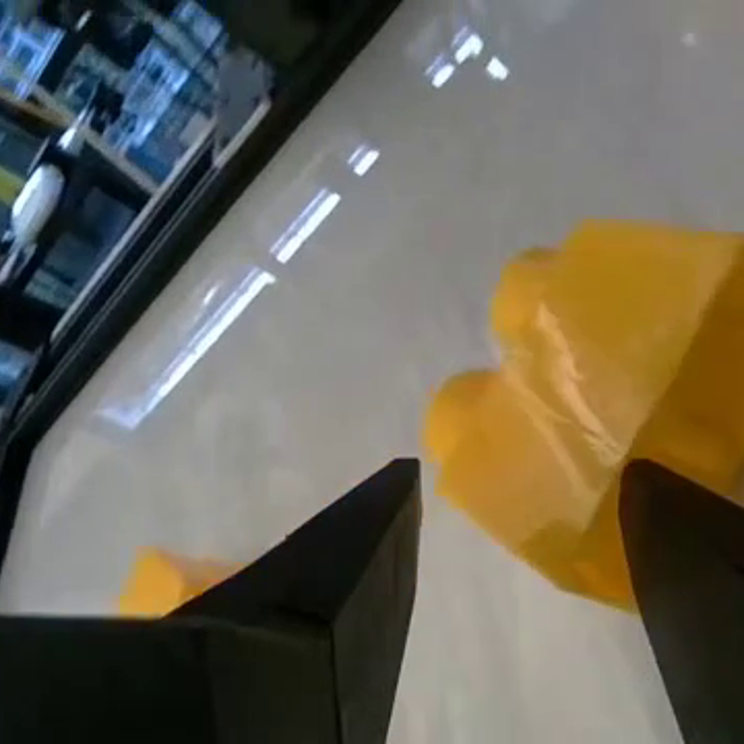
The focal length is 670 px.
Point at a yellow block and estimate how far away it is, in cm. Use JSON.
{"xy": [641, 393], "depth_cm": 10.9}
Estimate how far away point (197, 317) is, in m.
0.36
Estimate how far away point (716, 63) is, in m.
0.17
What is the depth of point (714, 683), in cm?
7.5
